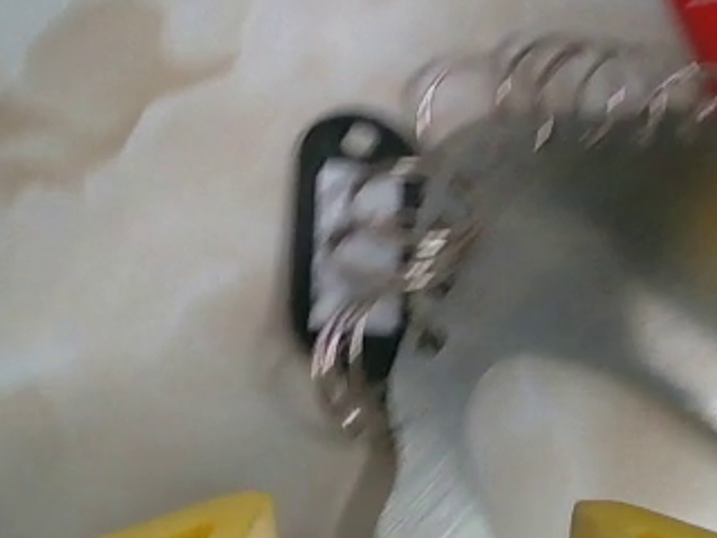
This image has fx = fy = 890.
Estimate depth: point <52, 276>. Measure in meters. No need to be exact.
About 0.14 m

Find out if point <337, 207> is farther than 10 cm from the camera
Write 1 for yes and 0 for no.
1

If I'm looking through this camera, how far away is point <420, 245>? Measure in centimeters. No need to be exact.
About 15 cm

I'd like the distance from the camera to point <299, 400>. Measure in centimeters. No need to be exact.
About 14 cm

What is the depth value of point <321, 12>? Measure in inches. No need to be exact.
About 7 in

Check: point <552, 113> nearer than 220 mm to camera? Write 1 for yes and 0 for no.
1

